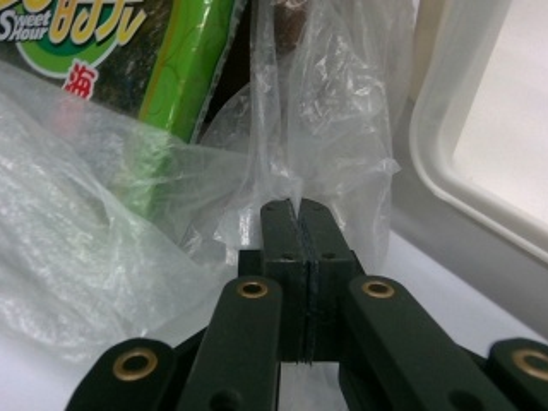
The surface at [507, 84] — depth (centimetres)?
14.6
Tell me the distance from the viewpoint to the surface at [485, 327]. Give it in centimetres.
10.2
Please verify whether the lens is less than 30 cm from the surface at [531, 119]. Return a boolean.
true
Let me check the distance from the surface at [531, 182] to the surface at [475, 286]. Give it in centimetres.
4.3
Please report how much more distance separates the camera from the surface at [497, 52] than from the surface at [531, 182]. Give it in centimetres.
3.2
What is the distance between the camera and the surface at [482, 113] (centimetres)?
13.9
